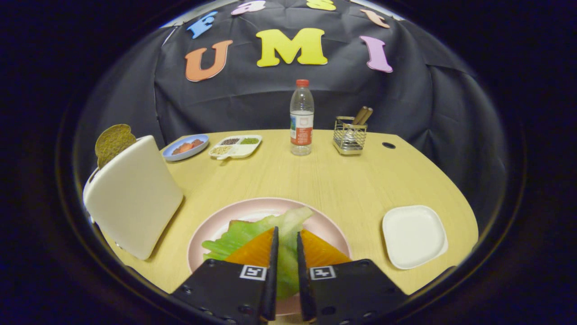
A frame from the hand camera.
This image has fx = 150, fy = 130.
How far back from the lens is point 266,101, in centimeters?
about 66 centimeters
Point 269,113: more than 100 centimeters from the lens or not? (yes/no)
no
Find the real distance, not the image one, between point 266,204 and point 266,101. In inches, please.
about 25 inches
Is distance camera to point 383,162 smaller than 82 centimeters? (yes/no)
yes
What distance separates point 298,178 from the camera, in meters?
about 0.33 meters
